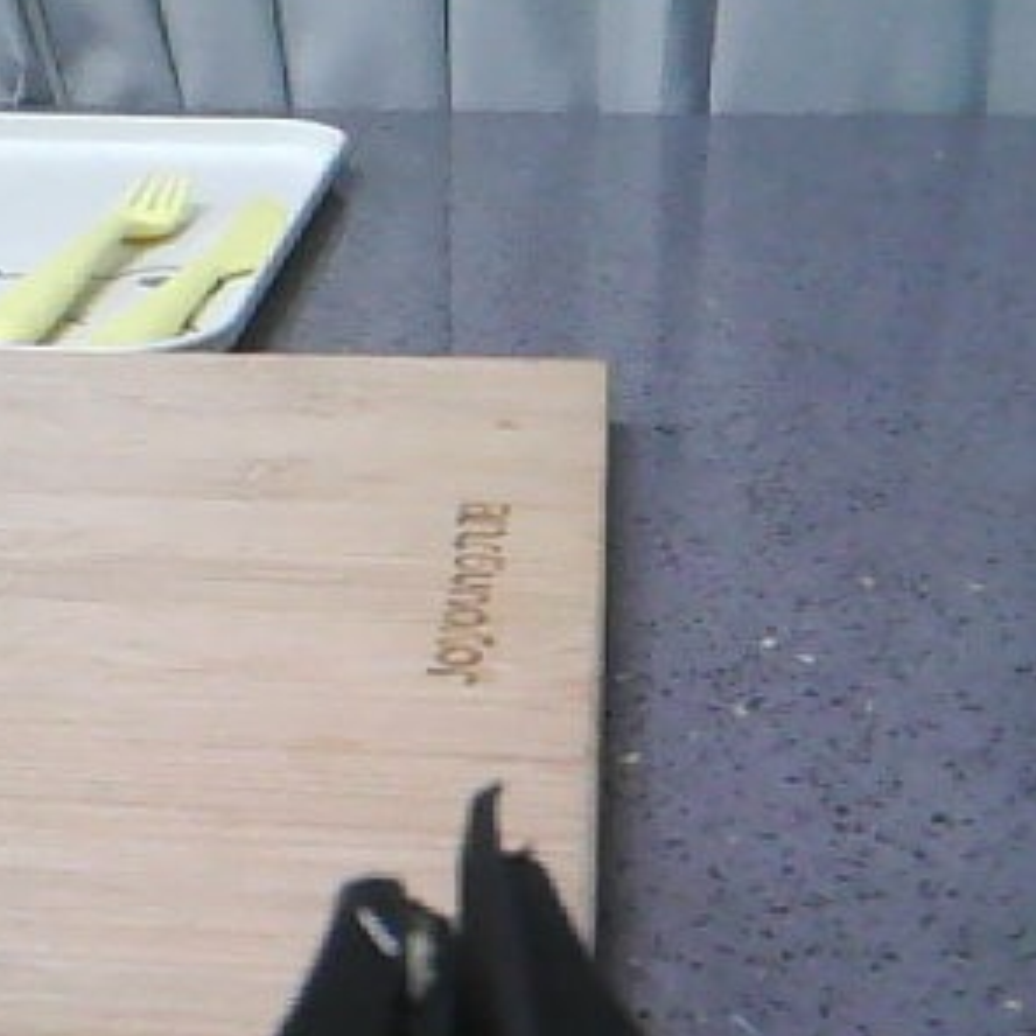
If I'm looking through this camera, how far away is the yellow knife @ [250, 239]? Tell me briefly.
Estimated at 55.6cm.
